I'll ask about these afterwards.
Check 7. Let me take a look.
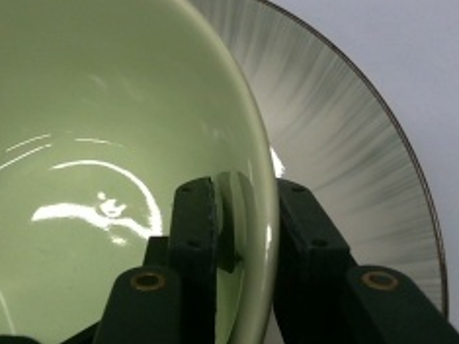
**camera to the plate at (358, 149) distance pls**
Around 0.115 meters.

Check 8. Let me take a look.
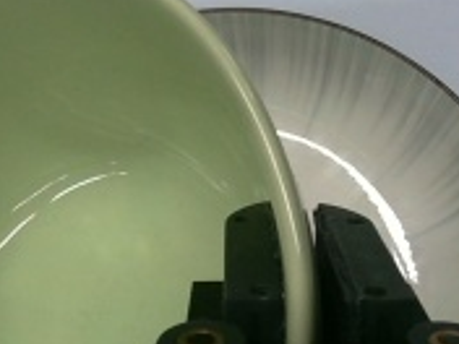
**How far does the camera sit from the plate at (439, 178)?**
0.146 meters, roughly.

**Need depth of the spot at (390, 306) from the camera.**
The depth is 0.071 meters.

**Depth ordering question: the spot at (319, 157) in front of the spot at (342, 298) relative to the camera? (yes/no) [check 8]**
No

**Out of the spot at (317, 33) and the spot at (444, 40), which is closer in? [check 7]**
The spot at (317, 33) sits closer.

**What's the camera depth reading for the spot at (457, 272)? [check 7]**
Estimated at 0.119 meters.

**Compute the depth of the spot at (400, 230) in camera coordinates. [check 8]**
Maybe 0.153 meters.

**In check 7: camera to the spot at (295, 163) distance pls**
Estimated at 0.129 meters.

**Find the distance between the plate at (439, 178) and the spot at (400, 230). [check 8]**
Approximately 0.018 meters.

